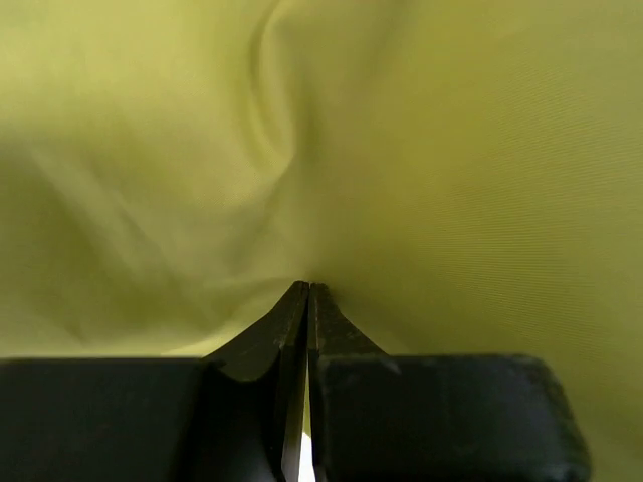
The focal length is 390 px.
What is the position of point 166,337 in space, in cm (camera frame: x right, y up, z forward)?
(-6.9, -4.0, 17.0)

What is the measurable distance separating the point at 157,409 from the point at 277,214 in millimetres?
123

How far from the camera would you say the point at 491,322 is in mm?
128

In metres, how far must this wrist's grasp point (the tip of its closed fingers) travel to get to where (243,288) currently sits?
0.032

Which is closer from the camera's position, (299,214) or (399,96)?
(399,96)

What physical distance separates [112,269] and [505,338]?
0.478 ft

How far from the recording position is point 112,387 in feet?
0.106

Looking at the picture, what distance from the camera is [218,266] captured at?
0.514 feet

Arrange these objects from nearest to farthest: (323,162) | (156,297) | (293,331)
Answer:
(293,331) < (323,162) < (156,297)

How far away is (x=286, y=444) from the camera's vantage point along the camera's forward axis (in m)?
0.069

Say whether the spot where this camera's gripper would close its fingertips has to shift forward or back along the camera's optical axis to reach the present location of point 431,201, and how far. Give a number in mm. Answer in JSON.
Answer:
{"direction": "back", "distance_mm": 22}

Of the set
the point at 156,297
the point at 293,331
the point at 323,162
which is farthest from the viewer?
the point at 156,297

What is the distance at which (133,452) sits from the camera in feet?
0.096

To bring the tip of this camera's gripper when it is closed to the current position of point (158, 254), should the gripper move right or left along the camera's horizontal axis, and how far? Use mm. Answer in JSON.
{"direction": "left", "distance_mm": 59}

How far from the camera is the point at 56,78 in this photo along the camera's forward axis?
0.119 meters

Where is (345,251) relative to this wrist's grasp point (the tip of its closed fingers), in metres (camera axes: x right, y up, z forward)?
(0.014, 0.014, 0.001)

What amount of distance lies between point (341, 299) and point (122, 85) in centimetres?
10.8

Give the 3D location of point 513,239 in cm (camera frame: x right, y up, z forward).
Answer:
(5.7, 0.2, 11.7)

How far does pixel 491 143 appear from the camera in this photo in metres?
0.115

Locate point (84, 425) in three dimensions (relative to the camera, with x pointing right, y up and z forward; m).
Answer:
(-0.019, -0.014, 0.031)

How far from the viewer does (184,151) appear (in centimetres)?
13.4

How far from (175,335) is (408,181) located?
4.66 inches

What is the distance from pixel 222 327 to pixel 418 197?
10.2 cm

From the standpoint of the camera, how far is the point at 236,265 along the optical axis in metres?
0.159

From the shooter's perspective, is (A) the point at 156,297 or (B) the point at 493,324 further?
(A) the point at 156,297

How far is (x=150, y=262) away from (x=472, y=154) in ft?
0.405
